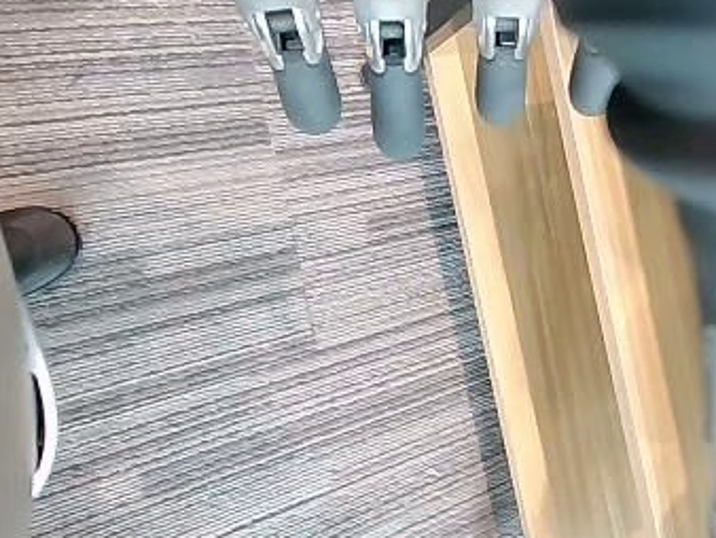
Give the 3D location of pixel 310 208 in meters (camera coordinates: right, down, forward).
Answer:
(-0.042, -0.057, 0.590)

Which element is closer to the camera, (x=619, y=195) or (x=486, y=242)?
(x=619, y=195)

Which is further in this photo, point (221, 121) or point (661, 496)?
point (221, 121)

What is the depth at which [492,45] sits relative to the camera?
14.5 cm

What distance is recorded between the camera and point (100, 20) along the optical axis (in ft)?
1.741

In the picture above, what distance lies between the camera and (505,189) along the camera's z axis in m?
0.542

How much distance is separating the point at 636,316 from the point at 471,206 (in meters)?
0.200

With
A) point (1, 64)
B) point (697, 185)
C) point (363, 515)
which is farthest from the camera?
point (363, 515)

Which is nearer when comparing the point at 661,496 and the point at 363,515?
the point at 661,496

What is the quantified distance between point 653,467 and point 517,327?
187 millimetres

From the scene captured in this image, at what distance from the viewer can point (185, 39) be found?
0.552 meters

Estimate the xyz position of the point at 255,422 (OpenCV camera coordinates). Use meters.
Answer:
(-0.086, 0.131, 0.579)

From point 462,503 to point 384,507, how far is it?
0.276ft

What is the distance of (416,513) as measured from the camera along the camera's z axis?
24.76 inches

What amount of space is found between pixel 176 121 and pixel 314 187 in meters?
0.128

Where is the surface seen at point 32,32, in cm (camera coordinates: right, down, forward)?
(-24.8, -18.4, 51.6)

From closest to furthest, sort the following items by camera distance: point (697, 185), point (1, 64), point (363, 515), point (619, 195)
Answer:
1. point (697, 185)
2. point (619, 195)
3. point (1, 64)
4. point (363, 515)

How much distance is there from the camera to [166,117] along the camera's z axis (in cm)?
54.8

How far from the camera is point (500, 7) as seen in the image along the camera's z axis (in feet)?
0.433

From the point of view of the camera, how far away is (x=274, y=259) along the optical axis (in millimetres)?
580

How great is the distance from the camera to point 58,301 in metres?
0.527

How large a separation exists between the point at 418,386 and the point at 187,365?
8.42 inches

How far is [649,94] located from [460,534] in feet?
2.152
